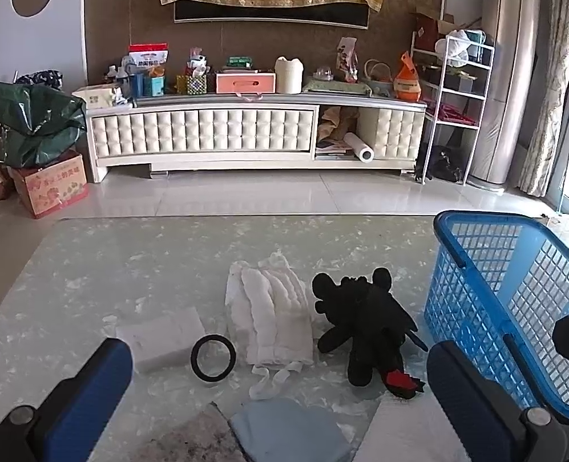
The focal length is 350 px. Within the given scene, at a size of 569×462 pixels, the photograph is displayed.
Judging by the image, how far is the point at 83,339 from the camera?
32.4 centimetres

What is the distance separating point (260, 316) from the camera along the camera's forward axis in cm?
36.8

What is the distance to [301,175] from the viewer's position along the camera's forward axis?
5.609 feet

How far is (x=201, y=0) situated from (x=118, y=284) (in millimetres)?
1556

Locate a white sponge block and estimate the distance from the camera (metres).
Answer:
[161, 338], 0.328 metres

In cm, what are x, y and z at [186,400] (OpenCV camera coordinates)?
(-8.8, 15.3, 28.2)

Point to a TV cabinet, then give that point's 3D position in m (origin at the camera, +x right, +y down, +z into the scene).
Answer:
(255,130), at (-0.132, -0.463, 1.560)

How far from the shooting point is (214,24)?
1.517 meters

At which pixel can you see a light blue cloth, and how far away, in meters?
(292, 438), 0.258 meters

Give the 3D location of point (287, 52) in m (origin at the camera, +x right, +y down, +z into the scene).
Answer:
(0.019, -0.918, 1.639)

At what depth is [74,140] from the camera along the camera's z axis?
4.260ft

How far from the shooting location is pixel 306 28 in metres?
1.582

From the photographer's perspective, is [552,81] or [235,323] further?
[552,81]

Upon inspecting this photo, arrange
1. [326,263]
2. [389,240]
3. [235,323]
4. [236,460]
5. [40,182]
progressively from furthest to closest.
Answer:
[40,182] > [389,240] > [326,263] > [235,323] > [236,460]

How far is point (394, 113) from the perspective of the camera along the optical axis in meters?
1.621

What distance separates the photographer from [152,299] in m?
0.389

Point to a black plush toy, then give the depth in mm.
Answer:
(366, 321), 323 mm

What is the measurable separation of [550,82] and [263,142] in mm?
1687

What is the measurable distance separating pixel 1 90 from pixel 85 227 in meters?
1.232

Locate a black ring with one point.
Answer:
[213, 356]

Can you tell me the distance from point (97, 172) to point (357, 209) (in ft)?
4.033

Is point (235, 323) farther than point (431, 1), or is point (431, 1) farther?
point (431, 1)

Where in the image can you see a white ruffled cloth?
(269, 318)
